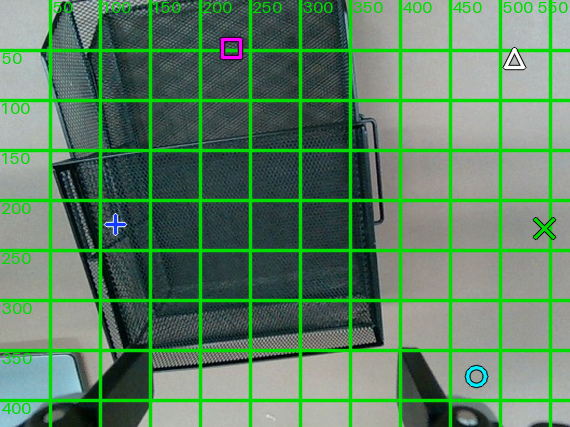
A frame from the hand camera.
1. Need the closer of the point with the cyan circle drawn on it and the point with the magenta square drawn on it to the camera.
point with the magenta square drawn on it
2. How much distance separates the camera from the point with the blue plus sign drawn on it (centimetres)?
41.4
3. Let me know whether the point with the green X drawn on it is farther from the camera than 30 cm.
yes
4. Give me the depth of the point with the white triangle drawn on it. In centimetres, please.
43.0
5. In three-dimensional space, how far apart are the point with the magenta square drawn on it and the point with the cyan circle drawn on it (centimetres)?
51.6
